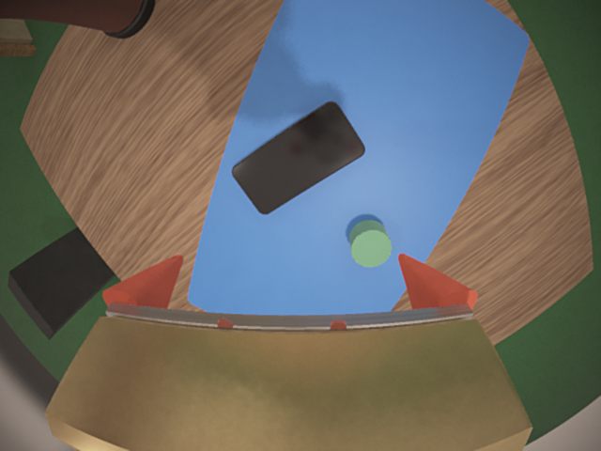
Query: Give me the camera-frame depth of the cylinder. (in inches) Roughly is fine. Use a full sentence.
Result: Looking through the camera, the cylinder is about 12 in away.
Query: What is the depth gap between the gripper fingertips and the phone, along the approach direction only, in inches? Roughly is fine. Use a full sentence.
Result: For the fingertips to be even with the phone, the arm must advance 8 in.
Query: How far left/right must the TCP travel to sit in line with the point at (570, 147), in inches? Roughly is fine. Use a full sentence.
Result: The TCP must translate sideways to align with the point at (570, 147), by 16 in to the right.
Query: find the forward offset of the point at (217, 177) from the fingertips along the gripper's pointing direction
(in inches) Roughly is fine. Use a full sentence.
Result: Depth-wise, along the approach, the point at (217, 177) lies in front of the fingers by 9 in.
